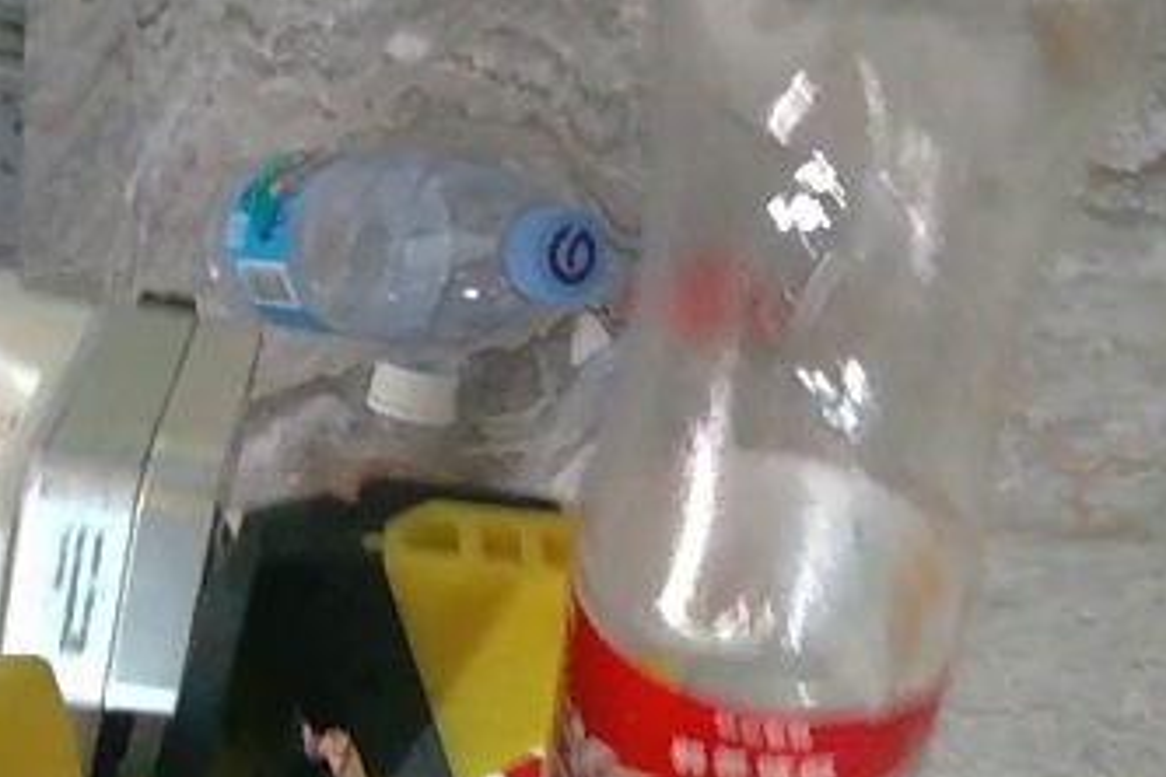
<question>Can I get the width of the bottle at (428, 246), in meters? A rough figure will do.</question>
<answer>~0.08 m</answer>
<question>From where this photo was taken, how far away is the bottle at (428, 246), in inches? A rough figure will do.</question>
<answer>~18 in</answer>
